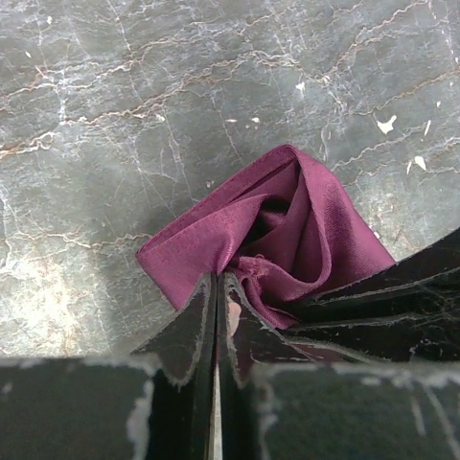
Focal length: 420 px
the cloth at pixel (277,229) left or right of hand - right
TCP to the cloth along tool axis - 21 mm
